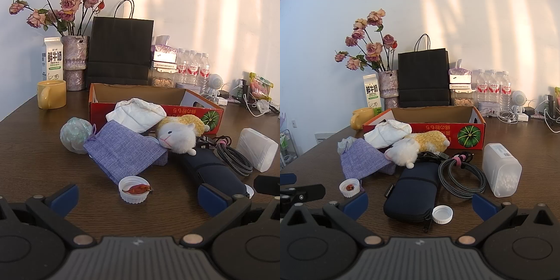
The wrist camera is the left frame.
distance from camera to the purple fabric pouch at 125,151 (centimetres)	28.4
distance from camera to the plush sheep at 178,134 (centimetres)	30.1
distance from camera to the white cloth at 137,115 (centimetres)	35.6
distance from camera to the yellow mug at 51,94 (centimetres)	50.2
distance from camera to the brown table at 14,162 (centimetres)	27.7
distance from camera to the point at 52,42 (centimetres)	60.7
